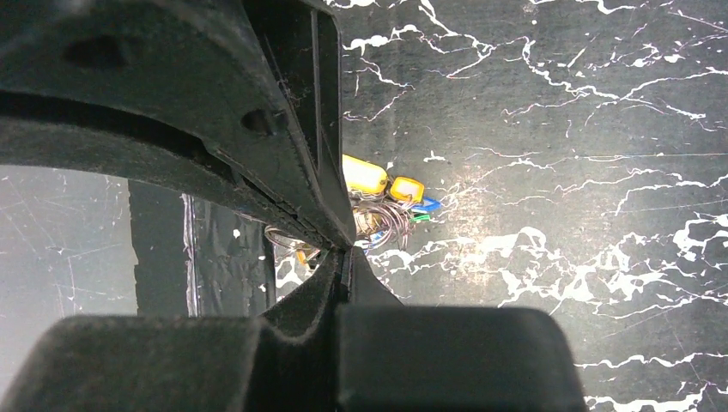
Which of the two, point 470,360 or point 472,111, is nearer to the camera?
point 470,360

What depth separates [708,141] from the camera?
0.268 m

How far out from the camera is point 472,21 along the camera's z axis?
0.281m

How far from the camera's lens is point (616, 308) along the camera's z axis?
0.282 metres

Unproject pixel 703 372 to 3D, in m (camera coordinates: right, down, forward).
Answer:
(0.255, 0.123, 0.278)

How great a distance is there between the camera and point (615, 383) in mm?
285

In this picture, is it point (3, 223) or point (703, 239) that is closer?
point (703, 239)

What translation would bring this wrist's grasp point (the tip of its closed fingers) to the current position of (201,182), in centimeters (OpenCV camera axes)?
(-3.0, -2.4, -6.2)

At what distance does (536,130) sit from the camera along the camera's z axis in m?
0.280

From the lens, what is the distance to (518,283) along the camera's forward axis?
28.9 cm

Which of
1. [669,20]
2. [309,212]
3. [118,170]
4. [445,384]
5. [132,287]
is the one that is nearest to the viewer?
[445,384]

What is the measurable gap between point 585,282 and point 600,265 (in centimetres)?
1.7

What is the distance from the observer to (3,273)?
0.340 m

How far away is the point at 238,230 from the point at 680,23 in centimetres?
37.0

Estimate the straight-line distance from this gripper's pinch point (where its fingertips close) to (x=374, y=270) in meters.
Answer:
0.155

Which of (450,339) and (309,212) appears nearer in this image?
(450,339)

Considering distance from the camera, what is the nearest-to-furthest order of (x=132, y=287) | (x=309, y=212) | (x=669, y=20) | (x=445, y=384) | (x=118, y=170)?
(x=445, y=384) < (x=118, y=170) < (x=309, y=212) < (x=669, y=20) < (x=132, y=287)

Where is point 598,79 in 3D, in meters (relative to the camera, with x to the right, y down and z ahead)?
(0.174, -0.097, 0.273)

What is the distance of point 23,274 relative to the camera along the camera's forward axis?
337 millimetres

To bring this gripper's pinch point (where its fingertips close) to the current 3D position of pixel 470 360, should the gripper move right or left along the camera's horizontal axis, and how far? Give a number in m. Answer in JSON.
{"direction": "right", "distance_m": 0.017}

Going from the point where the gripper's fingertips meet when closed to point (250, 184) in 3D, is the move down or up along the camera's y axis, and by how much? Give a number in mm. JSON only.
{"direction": "up", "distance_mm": 24}

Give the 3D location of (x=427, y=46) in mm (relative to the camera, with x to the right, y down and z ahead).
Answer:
(49, -126, 285)

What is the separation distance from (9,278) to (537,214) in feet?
1.533

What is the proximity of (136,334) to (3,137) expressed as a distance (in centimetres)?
4.2

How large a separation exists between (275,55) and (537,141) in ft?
0.785

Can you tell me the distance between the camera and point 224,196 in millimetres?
96

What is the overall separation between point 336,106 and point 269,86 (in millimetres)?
66
